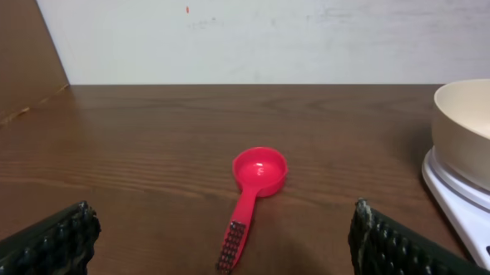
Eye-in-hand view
<question>Which way should the end effector shift to line up with the red scoop, left or right?
(A) right
(B) left</question>
<answer>A</answer>
<question>How far to the side of the end effector does the white scale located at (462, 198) lie?
(A) left 23.6 centimetres
(B) right 23.6 centimetres</question>
<answer>B</answer>
<question>Estimate how much forward motion is left before the fingertips draw level with the red scoop.
(A) 46.7 centimetres
(B) 15.2 centimetres
(C) 22.1 centimetres
(D) 32.1 centimetres</question>
<answer>C</answer>
